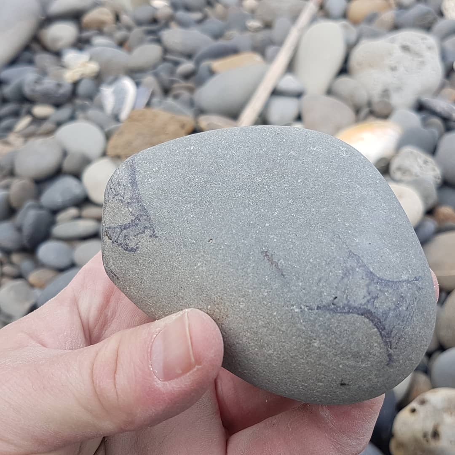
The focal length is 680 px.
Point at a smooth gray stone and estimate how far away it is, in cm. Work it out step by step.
Location: (274, 258)
Edge pixels: (118, 169), (427, 342)
Span in the image = √((427 - 118)² + (342 - 169)²) = 354 px
Actual span ≈ 9.9 cm
Depth = focal length × actual span / span in the image = 680 × 9.9 / 354 = 19.0 cm
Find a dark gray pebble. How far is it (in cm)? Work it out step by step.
Location: (46, 90)
Edge pixels: (23, 85), (71, 95)
Span in the image = √((71 - 23)² + (95 - 85)²) = 49 px
Actual span ≈ 3.8 cm
Depth = focal length × actual span / span in the image = 680 × 3.8 / 49 = 52.7 cm
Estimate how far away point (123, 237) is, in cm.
20.1
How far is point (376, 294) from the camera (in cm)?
18.2
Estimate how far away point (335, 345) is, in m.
0.182
